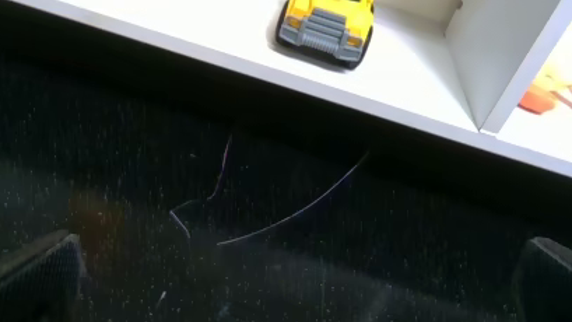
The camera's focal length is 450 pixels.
Along the viewing axis, the spot at column 478, row 20 lies beyond the spot at column 126, row 233 by 3.1 inches.
Along the viewing axis, the spot at column 221, row 156 lies beyond the yellow truck at column 330, row 2 by 2.8 inches.
Along the viewing axis, the spot at column 400, row 143 lies beyond the spot at column 354, row 259 by 4.8 inches.
Along the viewing axis, the spot at column 543, row 191 lies beyond the spot at column 410, row 304 by 5.6 inches.
